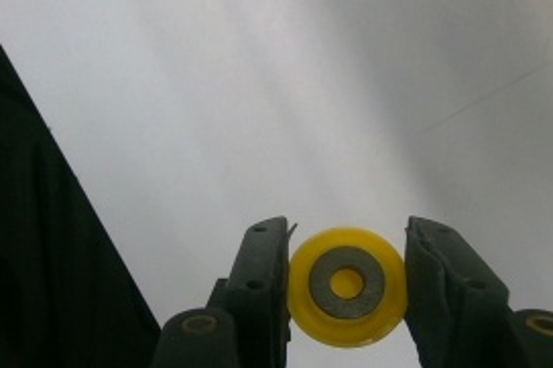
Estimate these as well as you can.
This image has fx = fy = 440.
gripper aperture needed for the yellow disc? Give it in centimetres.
roughly 2.3 centimeters
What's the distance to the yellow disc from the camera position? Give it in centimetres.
roughly 8.8 centimeters
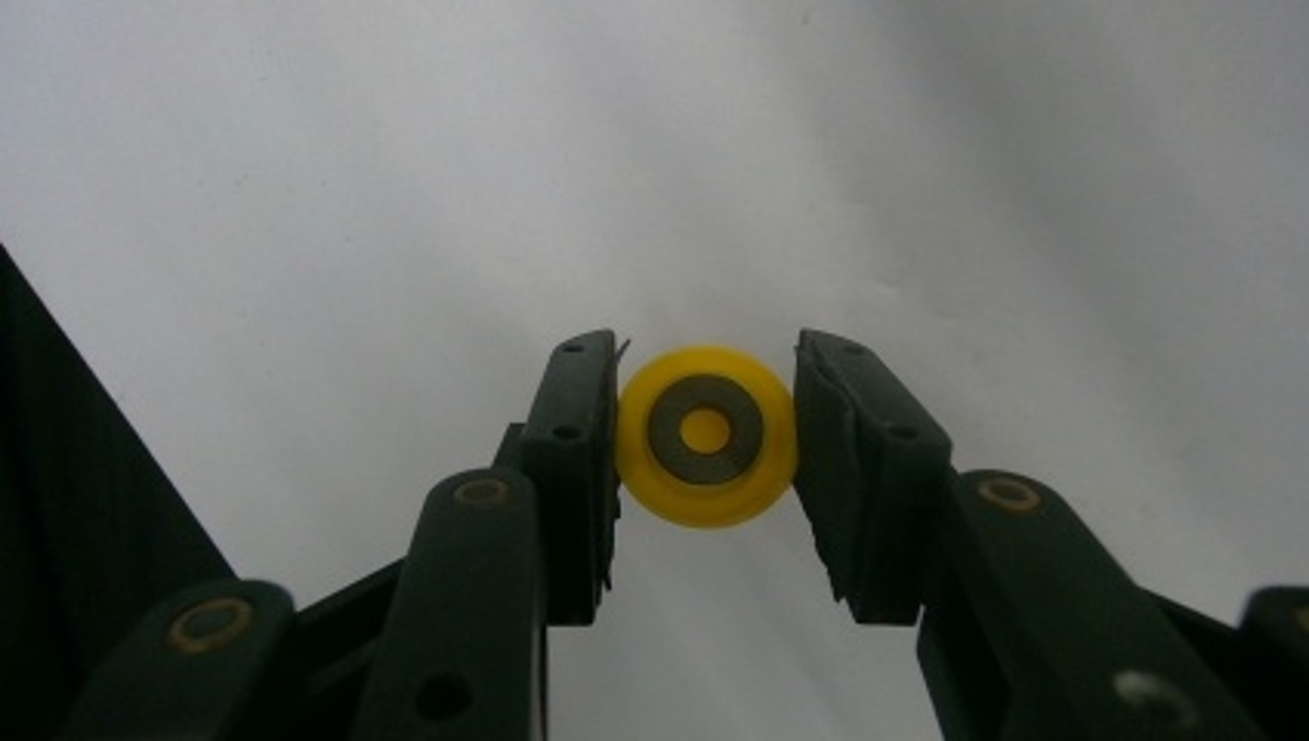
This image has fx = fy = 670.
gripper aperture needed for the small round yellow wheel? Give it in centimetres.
roughly 2.3 centimeters
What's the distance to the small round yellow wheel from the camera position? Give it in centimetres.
roughly 8.8 centimeters
